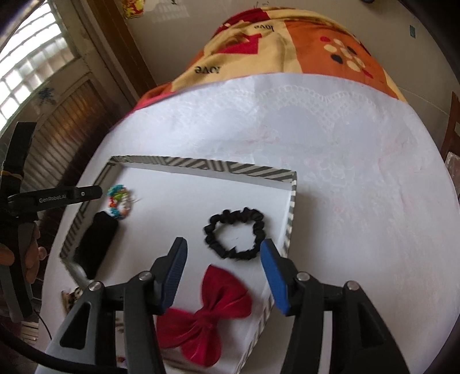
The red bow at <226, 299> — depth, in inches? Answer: 6
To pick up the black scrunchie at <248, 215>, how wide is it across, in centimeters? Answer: 6
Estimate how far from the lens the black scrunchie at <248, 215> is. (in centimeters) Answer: 19
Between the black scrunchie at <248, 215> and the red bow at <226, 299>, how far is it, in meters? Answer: 0.09
